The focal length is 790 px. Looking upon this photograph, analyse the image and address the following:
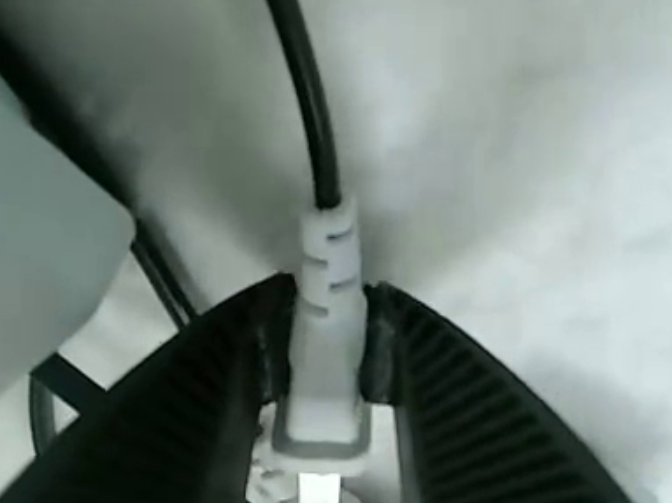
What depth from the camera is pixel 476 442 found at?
0.096m

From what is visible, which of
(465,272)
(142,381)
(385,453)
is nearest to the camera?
(142,381)

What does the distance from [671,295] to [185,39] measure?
0.084 m

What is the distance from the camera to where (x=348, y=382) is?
0.404 feet

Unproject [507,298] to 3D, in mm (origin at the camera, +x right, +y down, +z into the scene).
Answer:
(28, 8, 130)

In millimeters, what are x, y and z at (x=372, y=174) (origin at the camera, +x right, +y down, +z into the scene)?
(6, -12, 119)

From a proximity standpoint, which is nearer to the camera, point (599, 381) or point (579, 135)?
point (579, 135)

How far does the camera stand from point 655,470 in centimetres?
15.1

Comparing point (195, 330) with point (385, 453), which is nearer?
point (195, 330)

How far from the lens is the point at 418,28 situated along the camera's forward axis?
0.103 m

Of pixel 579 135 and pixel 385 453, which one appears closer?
pixel 579 135

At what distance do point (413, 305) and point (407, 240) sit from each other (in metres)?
0.011

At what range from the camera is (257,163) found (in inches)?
4.74

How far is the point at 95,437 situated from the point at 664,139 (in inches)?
3.30

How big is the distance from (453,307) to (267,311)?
3.2cm

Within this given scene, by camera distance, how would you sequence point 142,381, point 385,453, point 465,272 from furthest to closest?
point 385,453 > point 465,272 > point 142,381

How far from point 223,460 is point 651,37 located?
76 millimetres

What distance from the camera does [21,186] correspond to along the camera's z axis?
0.314ft

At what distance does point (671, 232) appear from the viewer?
117mm

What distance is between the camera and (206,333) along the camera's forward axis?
4.63 inches

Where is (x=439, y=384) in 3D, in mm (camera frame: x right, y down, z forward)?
(14, 18, 106)

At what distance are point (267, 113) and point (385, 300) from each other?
0.034m

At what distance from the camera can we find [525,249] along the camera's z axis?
0.404 feet
